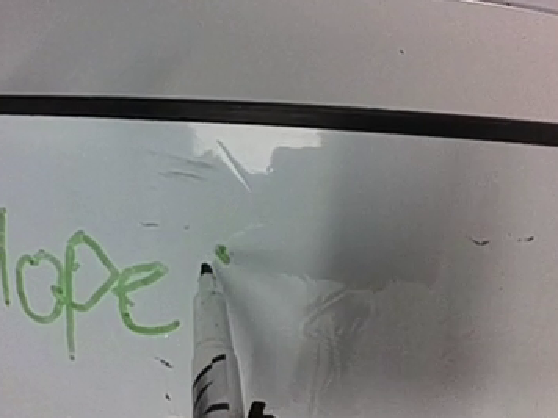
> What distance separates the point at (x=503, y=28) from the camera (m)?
Measured from the camera, the point at (x=503, y=28) is 0.467m away.
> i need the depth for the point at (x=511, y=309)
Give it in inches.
Relative to the camera, the point at (x=511, y=309) sits at a depth of 5.8in.
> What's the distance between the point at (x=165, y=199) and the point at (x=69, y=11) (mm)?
The segment joining the point at (x=165, y=199) and the point at (x=69, y=11) has a length of 519mm.
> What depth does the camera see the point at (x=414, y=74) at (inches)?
Relative to the camera, the point at (x=414, y=74) sits at a depth of 17.2in.
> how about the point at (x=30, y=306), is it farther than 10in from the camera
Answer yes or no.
No
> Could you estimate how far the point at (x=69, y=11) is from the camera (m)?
The point at (x=69, y=11) has a depth from the camera of 0.565m.
